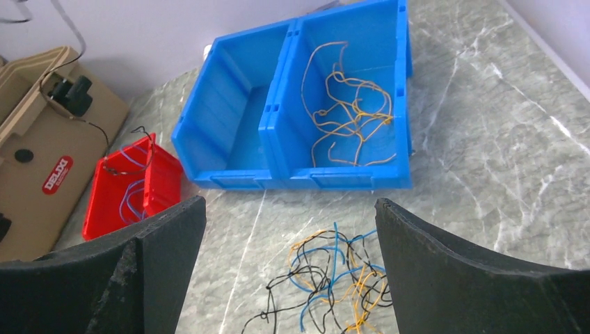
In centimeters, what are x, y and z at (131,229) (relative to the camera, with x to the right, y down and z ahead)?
(-5.6, 2.1, 9.9)

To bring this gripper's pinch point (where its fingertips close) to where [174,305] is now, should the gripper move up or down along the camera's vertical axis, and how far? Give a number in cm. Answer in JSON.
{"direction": "down", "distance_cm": 3.4}

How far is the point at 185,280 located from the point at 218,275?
305 mm

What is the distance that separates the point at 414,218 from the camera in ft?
0.370

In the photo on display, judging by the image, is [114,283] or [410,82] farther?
[410,82]

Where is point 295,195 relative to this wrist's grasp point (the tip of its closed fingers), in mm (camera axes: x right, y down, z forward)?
(-1, 24, 274)

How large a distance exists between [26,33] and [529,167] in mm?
908

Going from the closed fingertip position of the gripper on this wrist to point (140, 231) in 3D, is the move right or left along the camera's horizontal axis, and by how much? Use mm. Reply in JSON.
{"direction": "left", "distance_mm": 45}

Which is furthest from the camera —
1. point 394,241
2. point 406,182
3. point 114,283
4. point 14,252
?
point 14,252

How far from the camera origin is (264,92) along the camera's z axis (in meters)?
0.553

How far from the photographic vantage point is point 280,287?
0.366m

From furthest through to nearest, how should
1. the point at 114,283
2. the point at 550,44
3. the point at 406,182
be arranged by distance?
the point at 550,44 > the point at 406,182 > the point at 114,283

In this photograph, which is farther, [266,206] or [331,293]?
[266,206]

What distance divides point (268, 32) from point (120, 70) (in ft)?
1.458

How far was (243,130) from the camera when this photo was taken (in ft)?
1.721

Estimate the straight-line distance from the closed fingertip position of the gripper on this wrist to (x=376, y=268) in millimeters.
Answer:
229

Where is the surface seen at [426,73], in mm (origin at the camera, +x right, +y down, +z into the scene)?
(186, -136, 444)

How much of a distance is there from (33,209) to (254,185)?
425 mm

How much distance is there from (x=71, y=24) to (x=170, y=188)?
0.433m

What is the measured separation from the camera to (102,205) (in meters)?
0.472

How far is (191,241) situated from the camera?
0.428 feet

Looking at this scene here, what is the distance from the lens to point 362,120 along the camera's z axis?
0.436m

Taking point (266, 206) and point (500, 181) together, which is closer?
point (500, 181)

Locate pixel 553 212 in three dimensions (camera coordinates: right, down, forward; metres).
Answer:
(0.254, 0.047, 0.300)

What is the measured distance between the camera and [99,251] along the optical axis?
0.077m

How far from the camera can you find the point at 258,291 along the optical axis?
0.373 metres

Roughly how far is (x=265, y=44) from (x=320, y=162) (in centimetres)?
21.3
